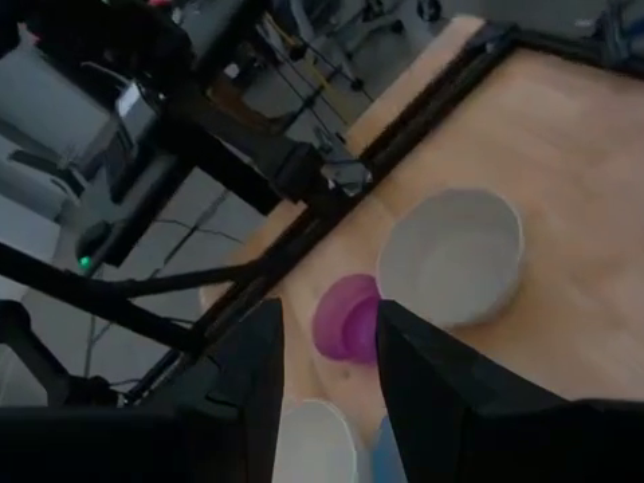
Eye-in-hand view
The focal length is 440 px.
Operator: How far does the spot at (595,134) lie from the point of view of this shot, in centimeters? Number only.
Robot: 52.5
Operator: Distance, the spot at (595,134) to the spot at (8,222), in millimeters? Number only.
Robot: 4408
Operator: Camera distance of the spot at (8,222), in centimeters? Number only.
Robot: 363.9
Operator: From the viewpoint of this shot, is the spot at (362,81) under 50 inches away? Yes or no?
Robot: No
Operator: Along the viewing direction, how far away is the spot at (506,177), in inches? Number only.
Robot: 22.7
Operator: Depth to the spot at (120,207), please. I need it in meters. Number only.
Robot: 1.011
